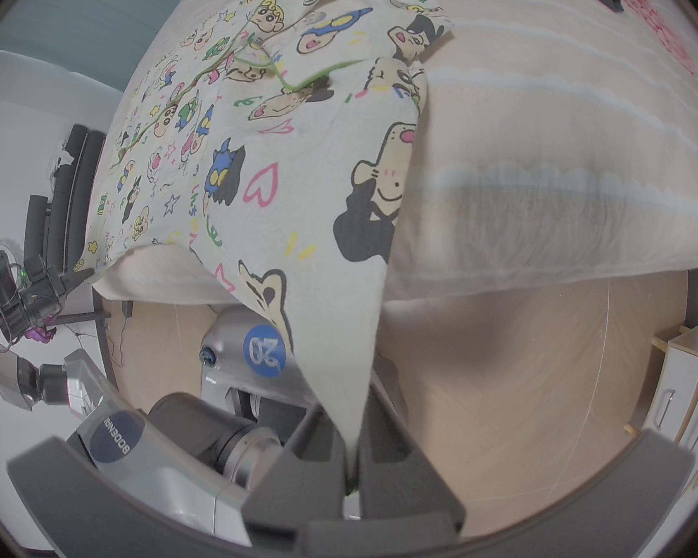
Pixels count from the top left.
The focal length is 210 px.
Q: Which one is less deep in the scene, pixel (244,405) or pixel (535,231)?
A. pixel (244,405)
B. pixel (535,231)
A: B.
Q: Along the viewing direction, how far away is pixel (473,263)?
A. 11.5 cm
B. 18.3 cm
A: A.
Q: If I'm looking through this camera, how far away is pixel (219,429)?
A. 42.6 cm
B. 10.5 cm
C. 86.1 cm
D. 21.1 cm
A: D.
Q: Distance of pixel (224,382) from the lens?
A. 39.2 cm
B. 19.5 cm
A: A.
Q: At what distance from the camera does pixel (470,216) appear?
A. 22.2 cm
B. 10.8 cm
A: B.
